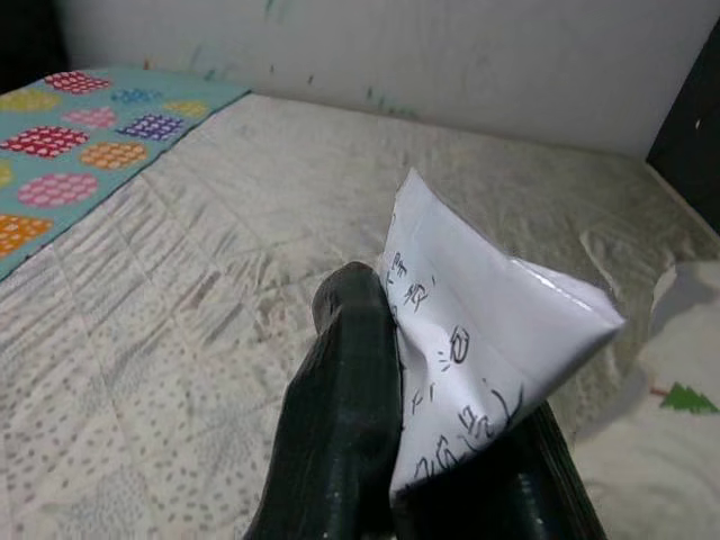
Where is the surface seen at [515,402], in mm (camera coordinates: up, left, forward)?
(-19, -22, 64)

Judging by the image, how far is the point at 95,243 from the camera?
2.401ft

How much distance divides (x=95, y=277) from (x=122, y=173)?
34.4 centimetres

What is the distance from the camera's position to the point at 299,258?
0.760 m

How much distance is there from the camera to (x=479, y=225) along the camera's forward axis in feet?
3.055

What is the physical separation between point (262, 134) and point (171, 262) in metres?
0.565

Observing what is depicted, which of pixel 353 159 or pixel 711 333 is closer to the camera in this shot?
pixel 711 333

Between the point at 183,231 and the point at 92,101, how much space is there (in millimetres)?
676

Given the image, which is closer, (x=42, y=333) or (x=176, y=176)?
(x=42, y=333)

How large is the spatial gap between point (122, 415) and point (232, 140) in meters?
0.785

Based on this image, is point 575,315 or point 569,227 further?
point 569,227

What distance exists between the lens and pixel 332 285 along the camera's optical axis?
8.9 centimetres

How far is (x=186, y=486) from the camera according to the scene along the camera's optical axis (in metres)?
0.440

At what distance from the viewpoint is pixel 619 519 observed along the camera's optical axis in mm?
412

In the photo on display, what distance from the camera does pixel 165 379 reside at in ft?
1.757

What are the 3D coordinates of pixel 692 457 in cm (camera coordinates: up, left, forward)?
(-16.7, -29.3, 40.1)

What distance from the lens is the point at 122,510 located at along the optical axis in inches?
16.43

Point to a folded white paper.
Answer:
[483,339]
